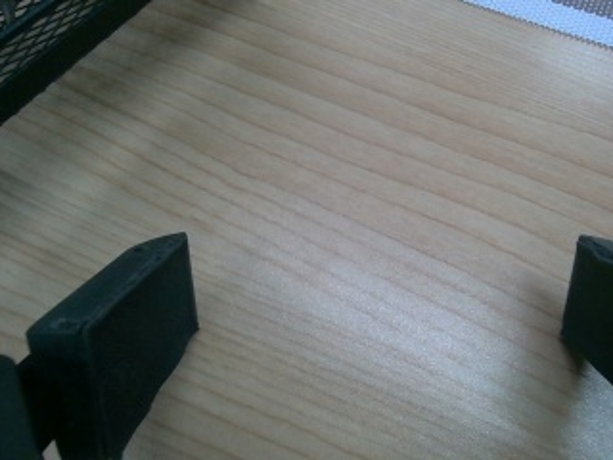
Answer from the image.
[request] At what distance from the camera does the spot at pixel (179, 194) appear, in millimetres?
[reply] Maybe 117mm.
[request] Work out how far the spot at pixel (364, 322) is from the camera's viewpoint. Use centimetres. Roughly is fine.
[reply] That's 10cm.
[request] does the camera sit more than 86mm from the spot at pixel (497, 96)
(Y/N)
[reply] Y
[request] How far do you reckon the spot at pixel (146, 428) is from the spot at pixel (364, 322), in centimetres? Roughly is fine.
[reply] About 5cm.
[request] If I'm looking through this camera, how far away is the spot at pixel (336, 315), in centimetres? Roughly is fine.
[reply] The spot at pixel (336, 315) sits about 10cm away.
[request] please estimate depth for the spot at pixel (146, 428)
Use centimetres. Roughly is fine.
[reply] Around 9cm.
